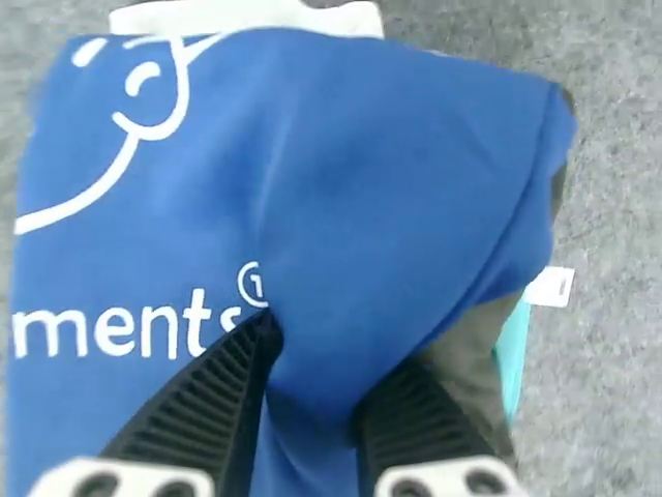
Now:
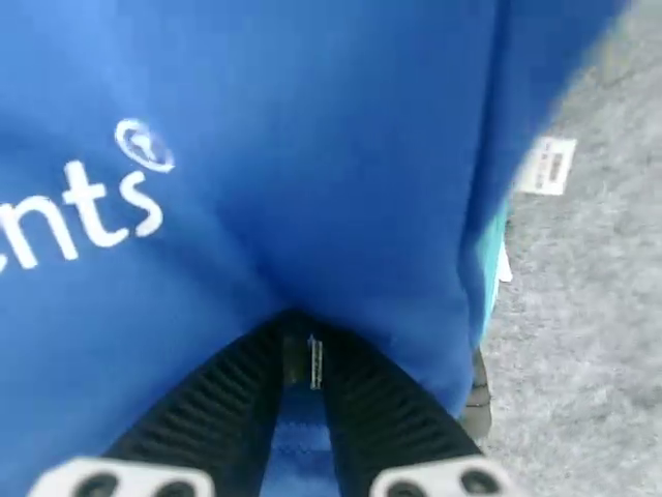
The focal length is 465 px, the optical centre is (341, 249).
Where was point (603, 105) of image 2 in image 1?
[573, 250]
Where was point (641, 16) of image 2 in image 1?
[593, 196]
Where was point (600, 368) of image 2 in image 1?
[585, 450]
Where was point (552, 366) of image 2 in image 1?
[549, 449]
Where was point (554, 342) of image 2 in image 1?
[550, 427]
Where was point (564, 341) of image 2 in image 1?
[557, 426]
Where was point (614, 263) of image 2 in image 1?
[588, 363]
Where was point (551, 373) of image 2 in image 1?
[548, 456]
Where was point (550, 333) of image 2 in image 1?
[546, 420]
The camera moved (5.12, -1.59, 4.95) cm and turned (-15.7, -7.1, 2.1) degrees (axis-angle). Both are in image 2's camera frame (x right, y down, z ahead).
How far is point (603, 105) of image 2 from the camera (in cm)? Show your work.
Match in image 1: (573, 250)
Lens distortion: small
Without the rotation = (573, 250) rotated by (15.7, 7.1, -2.1) degrees = (660, 103)
Shift in x = 660 − 603 = 57 px
Pixels from centre = 660 − 341 = 319 px
Depth = (focal length × move right − pixels from centre × move ahead) / shift = (465 × 5.12 − 319 × 4.95) / 57 = (2380.8 − 1579.05) / 57 = 801.75 / 57 = 14.1 cm
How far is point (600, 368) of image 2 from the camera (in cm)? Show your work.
Match in image 1: (585, 450)
Lens distortion: small
Without the rotation = (585, 450) rotated by (15.7, 7.1, -2.1) degrees = (647, 311)
Shift in y = 311 − 368 = -57 px
Pixels from centre = 311 − 249 = 62 px
Depth = (focal length × move down − pixels from centre × move ahead) / shift = (465 × (-1.59) − 62 × 4.95) / (-57) = (-739.35 − 306.9) / (-57) = -1046.25 / (-57) = 18.4 cm
